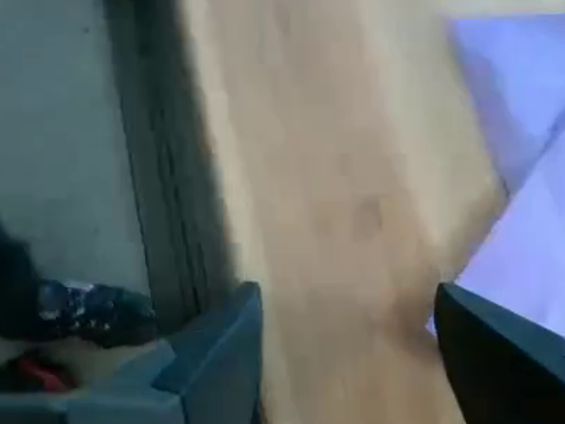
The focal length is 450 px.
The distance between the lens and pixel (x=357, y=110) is 12.1 centimetres.
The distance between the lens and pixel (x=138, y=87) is 11.2 centimetres.
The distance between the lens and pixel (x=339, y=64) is 12.4 centimetres.
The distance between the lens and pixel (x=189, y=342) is 7.3 centimetres.
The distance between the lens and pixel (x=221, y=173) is 11.0 centimetres.
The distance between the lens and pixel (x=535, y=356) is 6.5 centimetres.
